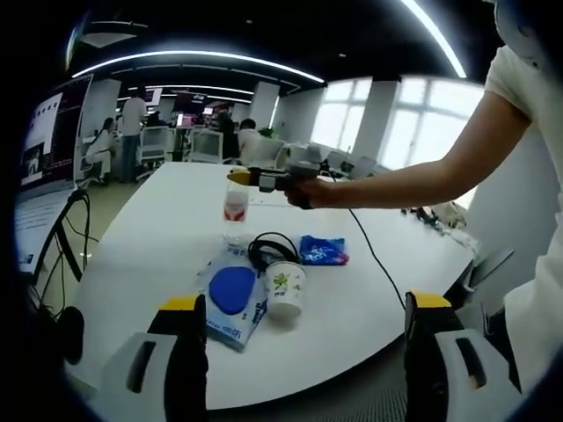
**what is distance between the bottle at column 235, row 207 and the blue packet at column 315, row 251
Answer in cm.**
21.7cm.

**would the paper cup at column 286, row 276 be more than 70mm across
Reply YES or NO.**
NO.

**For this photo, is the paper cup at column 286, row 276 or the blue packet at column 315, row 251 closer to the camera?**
The paper cup.

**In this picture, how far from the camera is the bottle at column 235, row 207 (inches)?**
14.8in.

